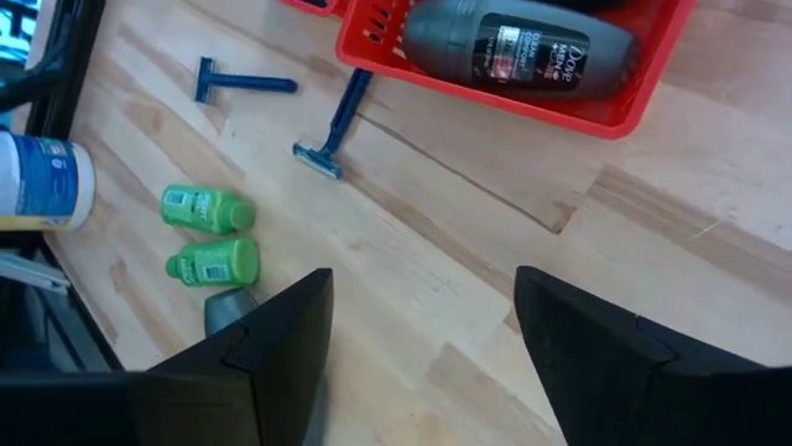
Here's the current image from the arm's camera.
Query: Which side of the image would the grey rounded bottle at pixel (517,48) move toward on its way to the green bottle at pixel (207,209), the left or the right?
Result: Left.
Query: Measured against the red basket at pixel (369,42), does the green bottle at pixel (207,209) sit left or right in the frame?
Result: Left.
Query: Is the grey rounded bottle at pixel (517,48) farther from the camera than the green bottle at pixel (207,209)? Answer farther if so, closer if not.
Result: Closer.
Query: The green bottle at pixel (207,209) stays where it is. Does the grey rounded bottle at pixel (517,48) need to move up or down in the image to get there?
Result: Down.
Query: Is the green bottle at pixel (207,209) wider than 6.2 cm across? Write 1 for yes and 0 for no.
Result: 0
